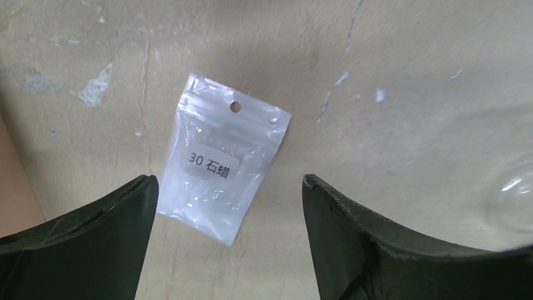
Euclidean distance to the small white bag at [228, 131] from fingertips:
3.6 cm
